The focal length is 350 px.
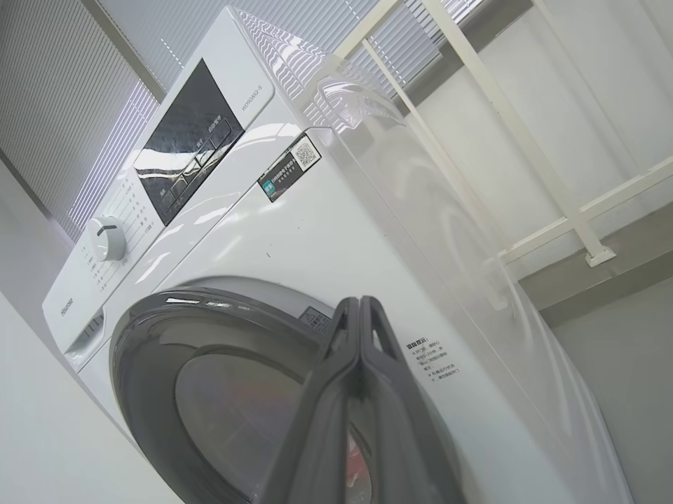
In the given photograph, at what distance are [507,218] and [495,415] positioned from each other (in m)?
0.980

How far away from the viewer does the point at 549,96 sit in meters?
1.001

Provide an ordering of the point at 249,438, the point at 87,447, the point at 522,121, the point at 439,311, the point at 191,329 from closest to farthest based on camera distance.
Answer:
the point at 439,311
the point at 191,329
the point at 249,438
the point at 522,121
the point at 87,447

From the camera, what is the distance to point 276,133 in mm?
297

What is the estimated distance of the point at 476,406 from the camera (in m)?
0.295

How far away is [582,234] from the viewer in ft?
3.282

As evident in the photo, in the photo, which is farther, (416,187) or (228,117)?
(416,187)

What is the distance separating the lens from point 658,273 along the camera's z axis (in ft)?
2.775

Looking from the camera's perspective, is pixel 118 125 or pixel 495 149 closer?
pixel 495 149

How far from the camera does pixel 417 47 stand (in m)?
1.112

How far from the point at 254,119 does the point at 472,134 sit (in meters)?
0.990

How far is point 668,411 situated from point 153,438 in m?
0.858

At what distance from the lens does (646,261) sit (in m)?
0.853

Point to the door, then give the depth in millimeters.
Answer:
(216, 391), 431 millimeters

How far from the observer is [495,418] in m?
0.291

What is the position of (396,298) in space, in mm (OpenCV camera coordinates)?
(51, 41, 294)

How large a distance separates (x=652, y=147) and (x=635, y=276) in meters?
0.378

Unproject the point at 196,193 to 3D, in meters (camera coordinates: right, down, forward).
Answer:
(-0.140, -0.058, 0.355)
